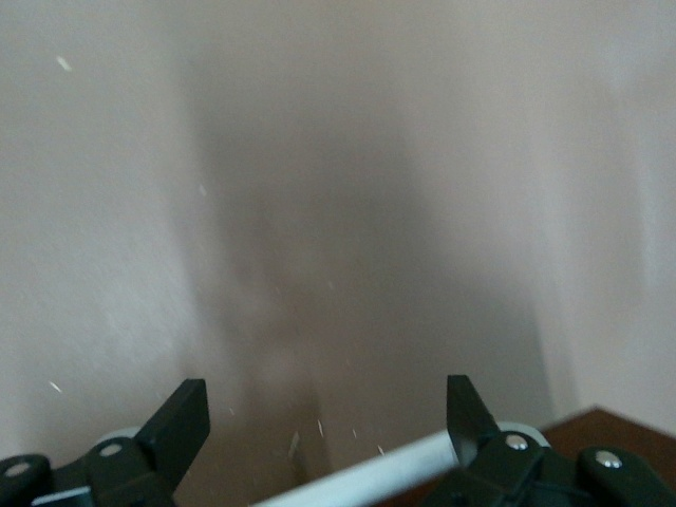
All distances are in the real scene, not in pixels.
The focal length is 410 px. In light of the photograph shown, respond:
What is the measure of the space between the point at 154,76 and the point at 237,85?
0.165 feet

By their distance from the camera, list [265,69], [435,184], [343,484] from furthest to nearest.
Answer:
1. [435,184]
2. [265,69]
3. [343,484]

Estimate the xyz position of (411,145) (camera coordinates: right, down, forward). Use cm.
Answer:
(5.1, -8.2, 29.9)

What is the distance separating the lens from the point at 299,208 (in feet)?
0.916

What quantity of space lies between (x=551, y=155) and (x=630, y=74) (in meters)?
0.108

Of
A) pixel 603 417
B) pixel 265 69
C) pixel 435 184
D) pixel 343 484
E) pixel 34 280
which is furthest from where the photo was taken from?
pixel 435 184

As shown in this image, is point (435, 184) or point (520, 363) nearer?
point (435, 184)

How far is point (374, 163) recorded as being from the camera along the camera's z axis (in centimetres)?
29.2

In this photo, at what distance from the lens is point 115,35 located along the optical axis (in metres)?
0.248

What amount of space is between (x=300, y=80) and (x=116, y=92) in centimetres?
11.5

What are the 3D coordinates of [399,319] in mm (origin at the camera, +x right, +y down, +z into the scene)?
(43, 45, 299)

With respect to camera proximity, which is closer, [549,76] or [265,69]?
[265,69]

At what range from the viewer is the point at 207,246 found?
0.866 feet

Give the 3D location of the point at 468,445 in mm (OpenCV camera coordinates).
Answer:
(39, 58, 125)

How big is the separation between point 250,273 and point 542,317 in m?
0.235

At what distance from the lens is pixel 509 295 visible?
1.060ft

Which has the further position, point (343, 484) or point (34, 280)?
point (34, 280)

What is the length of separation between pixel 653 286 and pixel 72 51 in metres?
0.477

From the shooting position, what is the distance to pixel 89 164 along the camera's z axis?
9.67 inches

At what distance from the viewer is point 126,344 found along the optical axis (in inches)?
9.99

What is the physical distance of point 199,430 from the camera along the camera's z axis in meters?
0.135

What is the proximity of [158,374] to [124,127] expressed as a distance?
156 mm

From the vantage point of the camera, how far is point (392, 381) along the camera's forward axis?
0.980 ft
